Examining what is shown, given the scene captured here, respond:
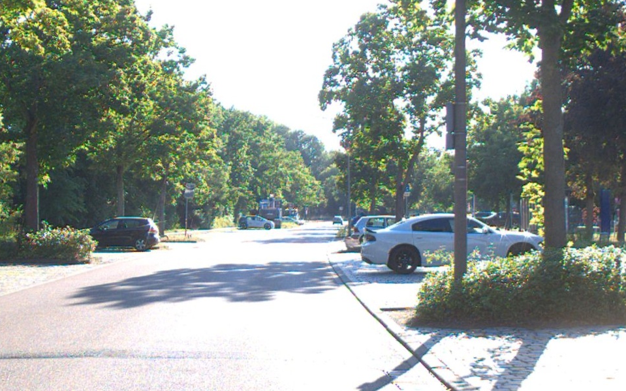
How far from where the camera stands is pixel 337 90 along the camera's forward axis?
1747 inches

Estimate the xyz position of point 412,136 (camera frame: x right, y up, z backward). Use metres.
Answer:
(4.15, 2.37, -44.77)

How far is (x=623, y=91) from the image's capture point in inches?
1731

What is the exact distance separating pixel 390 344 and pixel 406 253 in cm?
1465

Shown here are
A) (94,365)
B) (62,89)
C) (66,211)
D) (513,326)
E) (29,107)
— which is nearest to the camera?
(94,365)

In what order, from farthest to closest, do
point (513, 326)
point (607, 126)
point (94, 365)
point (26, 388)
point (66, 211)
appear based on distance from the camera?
1. point (66, 211)
2. point (607, 126)
3. point (513, 326)
4. point (94, 365)
5. point (26, 388)

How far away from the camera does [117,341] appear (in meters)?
13.2

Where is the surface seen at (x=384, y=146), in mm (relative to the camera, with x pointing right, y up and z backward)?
(2983, 1959, -44730)

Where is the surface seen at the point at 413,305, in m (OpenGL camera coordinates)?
(1.73, -1.81, -18.28)

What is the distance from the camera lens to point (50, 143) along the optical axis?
35.6m

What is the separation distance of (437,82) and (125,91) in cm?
1408

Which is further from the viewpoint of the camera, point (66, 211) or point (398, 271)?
point (66, 211)

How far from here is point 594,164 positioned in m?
54.2

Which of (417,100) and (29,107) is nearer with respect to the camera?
(29,107)

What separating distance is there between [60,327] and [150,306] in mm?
3414

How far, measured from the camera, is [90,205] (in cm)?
7115

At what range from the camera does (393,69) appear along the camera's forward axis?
47.5 metres

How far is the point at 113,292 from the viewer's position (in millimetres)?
22058

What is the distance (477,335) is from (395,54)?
30246 millimetres

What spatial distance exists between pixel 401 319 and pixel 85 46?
2196cm

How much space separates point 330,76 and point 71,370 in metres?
34.6

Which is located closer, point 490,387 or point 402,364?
point 490,387

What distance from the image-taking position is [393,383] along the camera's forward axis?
410 inches
